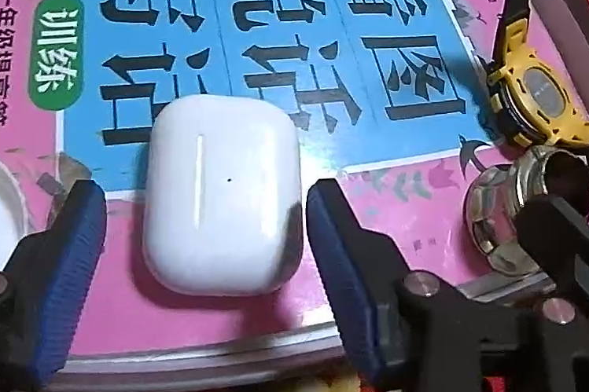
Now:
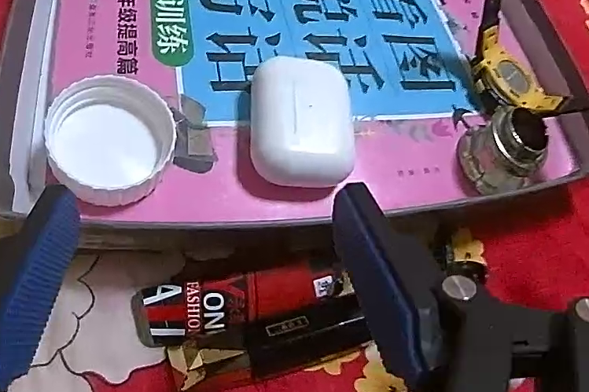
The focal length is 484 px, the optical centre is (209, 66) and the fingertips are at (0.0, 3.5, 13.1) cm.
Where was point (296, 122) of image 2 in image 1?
[204, 195]
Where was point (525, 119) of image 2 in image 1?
[563, 167]
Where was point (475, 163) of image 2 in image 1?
[486, 230]
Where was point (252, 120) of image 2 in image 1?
[149, 191]
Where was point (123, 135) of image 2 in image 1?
out of view
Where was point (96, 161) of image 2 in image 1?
out of view
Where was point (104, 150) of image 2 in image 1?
out of view
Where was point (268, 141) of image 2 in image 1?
[167, 225]
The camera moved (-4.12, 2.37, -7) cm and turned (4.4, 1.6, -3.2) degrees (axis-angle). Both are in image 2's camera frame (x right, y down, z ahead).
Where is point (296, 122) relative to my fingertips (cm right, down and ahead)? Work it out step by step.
Same point in image 1: (204, 195)
Lens distortion: small
Without the rotation = (204, 195) rotated by (-4.4, -1.6, 3.2) degrees = (182, 235)
Parallax in x = 182 - 296 = -114 px
Pixels from centre = 182 - 209 = -27 px
Depth = (focal length * move right - pixels from centre * move ahead) / parallax = (484 * (-4.12) - (-27) * (-7)) / (-114) = (-1994.08 - 189) / (-114) = -2183.08 / (-114) = 19.1 cm
Right of the camera = (x - centre x) * depth / focal length = (296 - 209) * 19.1 / 484 = 3.4 cm
Down from the camera = (y - centre y) * depth / focal length = (122 - 66) * 19.1 / 484 = 2.2 cm
Offset = (right, down, depth) - fingertips = (3.4, 2.2, 19.1) - (0.0, 3.5, 13.1) = (3.4, -1.3, 6.0) cm
Between the fingers? no
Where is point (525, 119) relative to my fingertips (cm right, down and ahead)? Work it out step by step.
Same point in image 1: (563, 167)
Lens distortion: too large to triangulate
Depth: about 19.2 cm
Right of the camera: about 14.9 cm
Down from the camera: about 2.5 cm
Offset = (right, down, depth) - fingertips = (14.9, 2.5, 19.2) - (0.0, 3.5, 13.1) = (14.9, -1.0, 6.1) cm
Between the fingers? no
